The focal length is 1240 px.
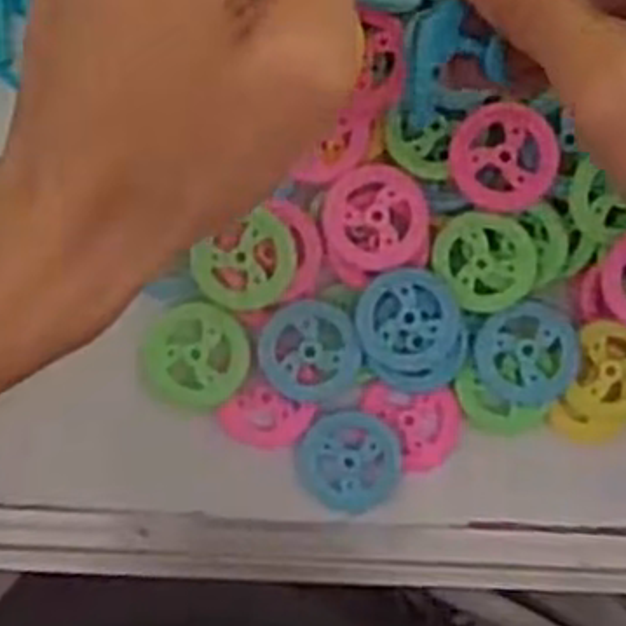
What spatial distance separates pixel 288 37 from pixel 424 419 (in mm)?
161

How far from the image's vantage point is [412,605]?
0.520 meters

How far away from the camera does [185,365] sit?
0.359m

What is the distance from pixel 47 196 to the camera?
0.849 ft

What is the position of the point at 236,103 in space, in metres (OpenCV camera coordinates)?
(-0.015, -0.041, 0.238)

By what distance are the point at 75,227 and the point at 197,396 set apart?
10.6cm

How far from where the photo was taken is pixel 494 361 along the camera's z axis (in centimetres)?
36.2

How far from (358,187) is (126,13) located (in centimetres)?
12.4

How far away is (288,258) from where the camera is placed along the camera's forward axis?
350 millimetres

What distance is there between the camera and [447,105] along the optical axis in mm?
352

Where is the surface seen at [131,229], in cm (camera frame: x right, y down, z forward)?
(-3.8, -1.8, 26.1)

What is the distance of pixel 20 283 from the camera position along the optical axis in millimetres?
264

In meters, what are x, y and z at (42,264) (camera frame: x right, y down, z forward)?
(-0.058, -0.010, 0.263)

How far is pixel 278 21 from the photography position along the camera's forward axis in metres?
0.235

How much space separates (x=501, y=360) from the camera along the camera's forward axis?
14.31 inches
